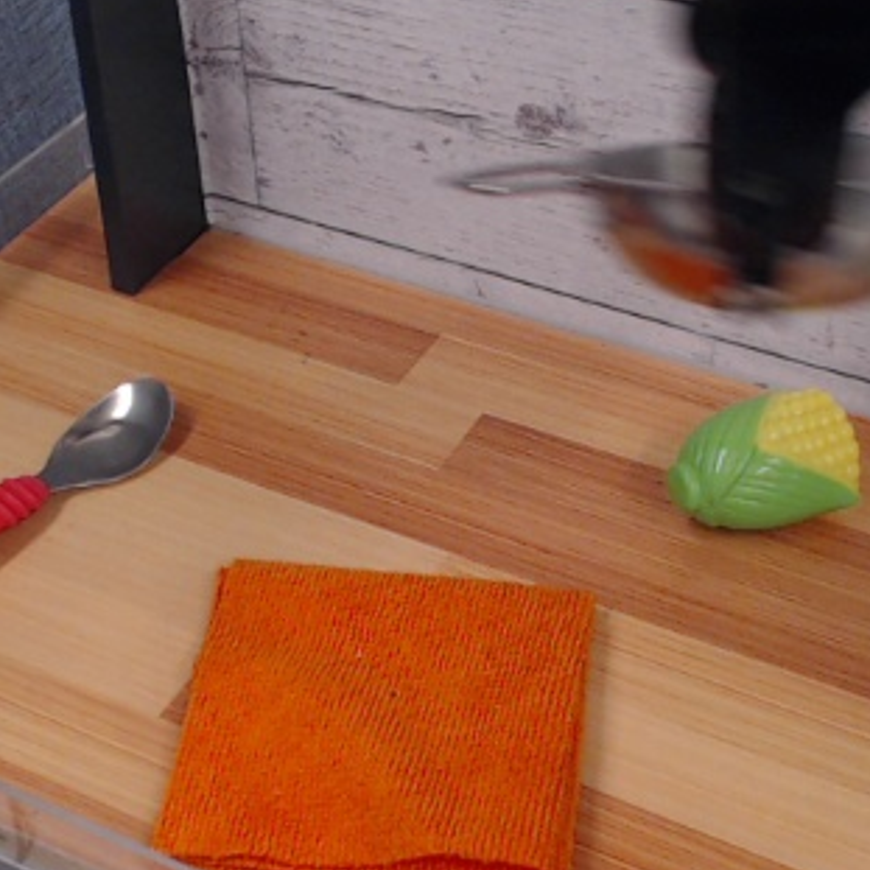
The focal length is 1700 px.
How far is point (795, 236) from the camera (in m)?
0.332
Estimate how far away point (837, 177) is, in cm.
30.0
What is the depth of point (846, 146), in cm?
29.3
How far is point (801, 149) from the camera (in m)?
0.268
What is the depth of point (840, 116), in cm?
27.0
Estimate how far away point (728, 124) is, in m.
0.272
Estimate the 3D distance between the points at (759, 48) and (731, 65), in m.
0.005
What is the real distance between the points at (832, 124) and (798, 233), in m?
0.063
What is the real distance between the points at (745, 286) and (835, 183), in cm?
3.4
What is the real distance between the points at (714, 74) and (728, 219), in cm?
2.8
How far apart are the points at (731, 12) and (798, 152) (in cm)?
2.7
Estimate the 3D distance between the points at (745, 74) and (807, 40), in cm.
1.2
